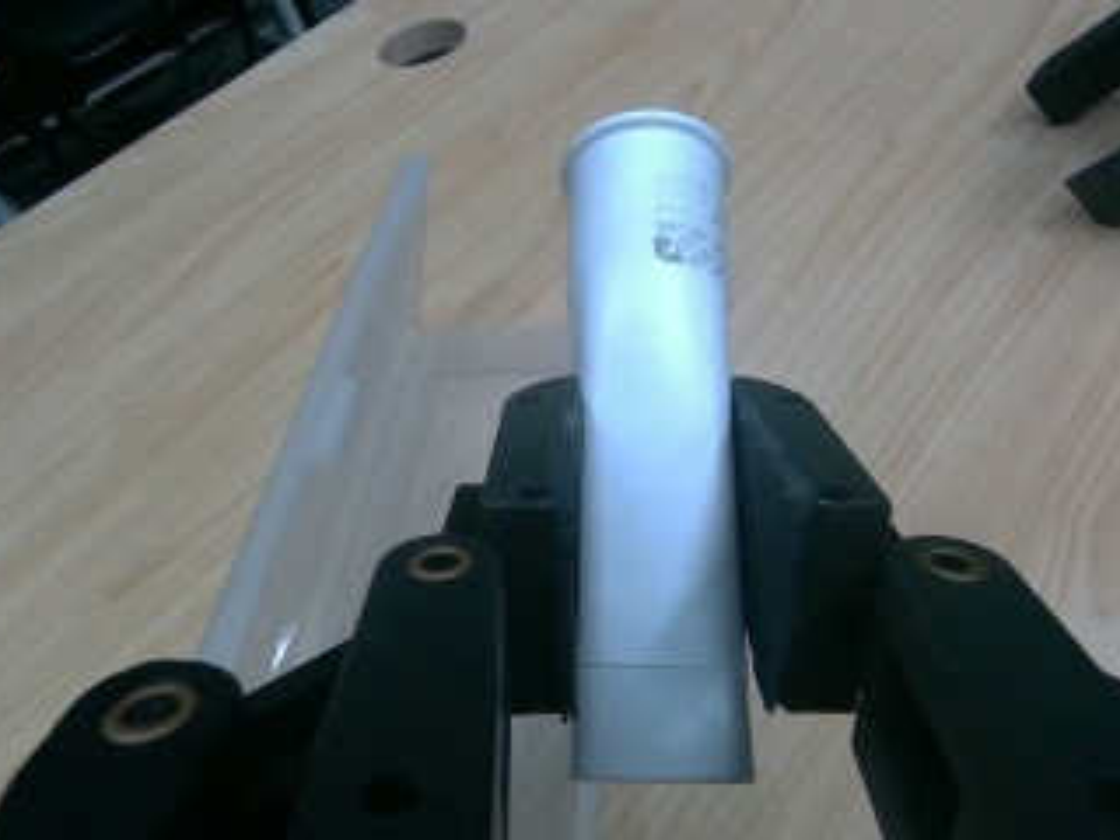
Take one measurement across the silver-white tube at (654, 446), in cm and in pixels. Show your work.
Physical span: about 1.8 cm
Edges: (587, 448), (730, 445)
Apparent span = sqrt((730 - 587)^2 + (448 - 445)^2) = 143 px
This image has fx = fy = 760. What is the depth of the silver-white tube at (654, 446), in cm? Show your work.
Depth = focal length * physical span / apparent span = 760 * 1.8 / 143 = 9.6 cm
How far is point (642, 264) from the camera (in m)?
0.107
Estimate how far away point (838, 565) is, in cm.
7.5
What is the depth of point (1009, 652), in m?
0.060
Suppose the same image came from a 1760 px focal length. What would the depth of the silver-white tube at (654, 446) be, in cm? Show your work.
Depth = focal length * physical span / apparent span = 1760 * 1.8 / 143 = 22.2 cm
